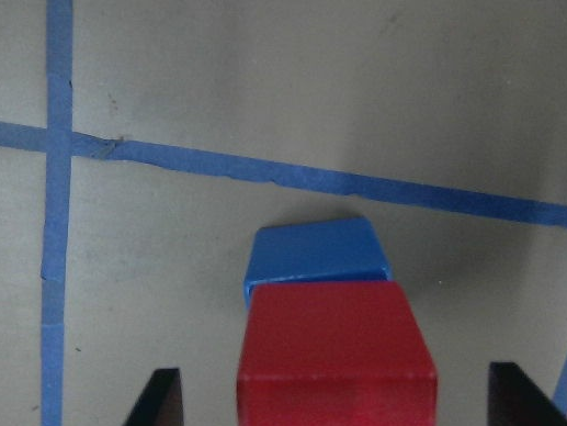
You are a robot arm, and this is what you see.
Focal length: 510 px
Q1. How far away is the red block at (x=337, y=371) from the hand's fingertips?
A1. 43 mm

